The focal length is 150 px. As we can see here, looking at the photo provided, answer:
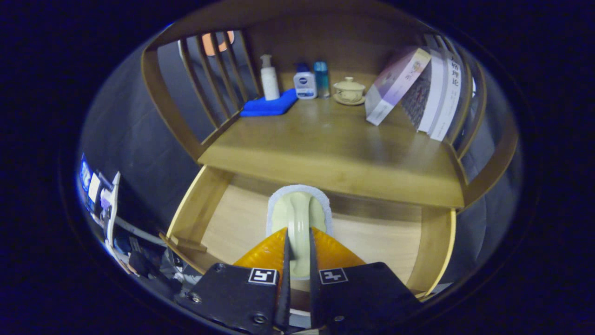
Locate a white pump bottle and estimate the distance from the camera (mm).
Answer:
[269,79], 348 mm

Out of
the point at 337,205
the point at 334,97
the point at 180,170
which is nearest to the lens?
the point at 337,205

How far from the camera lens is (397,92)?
0.19 m

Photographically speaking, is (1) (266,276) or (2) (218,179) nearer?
(1) (266,276)

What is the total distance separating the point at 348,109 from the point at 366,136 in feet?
0.41

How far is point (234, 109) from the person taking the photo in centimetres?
36.1

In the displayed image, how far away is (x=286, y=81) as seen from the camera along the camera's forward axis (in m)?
0.39

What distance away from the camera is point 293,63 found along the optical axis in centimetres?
32.5

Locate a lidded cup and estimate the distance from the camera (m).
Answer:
(350, 90), 0.299 m

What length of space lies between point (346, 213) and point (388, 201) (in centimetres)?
12.0

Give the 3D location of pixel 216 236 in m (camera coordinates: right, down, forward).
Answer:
(-0.202, 0.180, 0.276)

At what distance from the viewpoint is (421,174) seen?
0.596 feet

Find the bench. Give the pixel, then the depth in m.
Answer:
(325, 144), 0.254 m

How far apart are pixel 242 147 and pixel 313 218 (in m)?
0.22

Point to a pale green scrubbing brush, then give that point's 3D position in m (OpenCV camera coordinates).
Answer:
(300, 218), at (-0.002, 0.052, 0.132)

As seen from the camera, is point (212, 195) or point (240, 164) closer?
point (240, 164)

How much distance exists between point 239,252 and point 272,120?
350mm

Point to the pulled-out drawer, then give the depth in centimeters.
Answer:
(195, 209), 25.8 centimeters

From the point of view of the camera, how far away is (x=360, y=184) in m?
0.19

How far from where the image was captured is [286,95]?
0.39 meters

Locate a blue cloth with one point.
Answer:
(269, 106)

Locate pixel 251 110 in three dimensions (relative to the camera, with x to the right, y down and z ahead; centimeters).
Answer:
(-13.3, -18.0, 35.5)

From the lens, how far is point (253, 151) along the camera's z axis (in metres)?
0.27
